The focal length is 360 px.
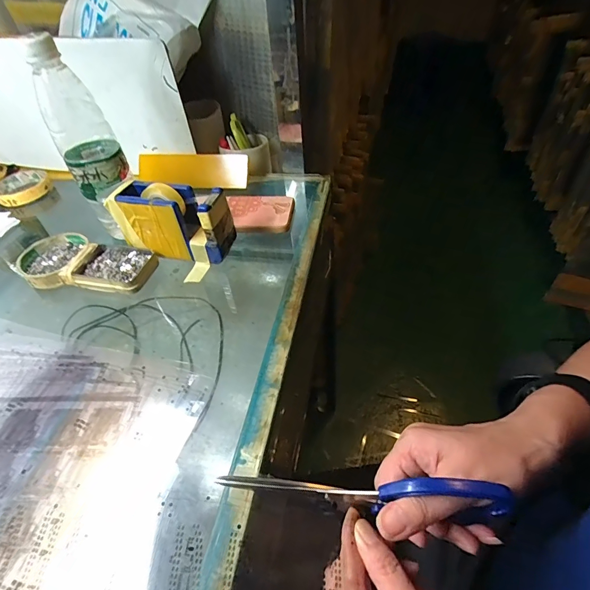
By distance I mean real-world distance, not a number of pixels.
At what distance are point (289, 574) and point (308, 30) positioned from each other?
2.251 ft

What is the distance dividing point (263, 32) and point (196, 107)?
0.176 meters

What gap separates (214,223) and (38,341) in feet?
0.730

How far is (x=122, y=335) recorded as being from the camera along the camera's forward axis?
58.9 cm

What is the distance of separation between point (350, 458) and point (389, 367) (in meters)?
0.316

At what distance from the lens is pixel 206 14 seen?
1.752 ft

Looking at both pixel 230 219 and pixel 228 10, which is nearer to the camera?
pixel 230 219

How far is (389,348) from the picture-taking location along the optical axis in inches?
46.76

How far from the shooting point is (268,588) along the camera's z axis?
0.395m

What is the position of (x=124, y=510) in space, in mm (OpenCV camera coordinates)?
(-119, 150, 249)

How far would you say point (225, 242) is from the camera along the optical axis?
1.405 ft

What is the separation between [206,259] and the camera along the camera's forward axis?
43.4 centimetres

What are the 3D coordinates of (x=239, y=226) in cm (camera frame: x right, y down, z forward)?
(-7.4, -9.1, 47.7)

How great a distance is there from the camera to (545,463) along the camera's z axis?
0.232 meters

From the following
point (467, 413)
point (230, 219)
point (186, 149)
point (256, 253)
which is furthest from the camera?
point (467, 413)

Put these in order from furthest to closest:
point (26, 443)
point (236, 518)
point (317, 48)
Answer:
1. point (317, 48)
2. point (26, 443)
3. point (236, 518)

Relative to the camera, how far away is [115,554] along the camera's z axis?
231mm

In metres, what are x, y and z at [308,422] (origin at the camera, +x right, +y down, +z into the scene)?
(0.043, 0.401, 1.132)

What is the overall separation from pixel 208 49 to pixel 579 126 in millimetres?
1241

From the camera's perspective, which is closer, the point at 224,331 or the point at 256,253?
the point at 224,331

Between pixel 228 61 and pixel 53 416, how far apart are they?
56.2cm

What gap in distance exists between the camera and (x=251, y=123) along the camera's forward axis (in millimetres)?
642

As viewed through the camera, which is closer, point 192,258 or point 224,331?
point 192,258
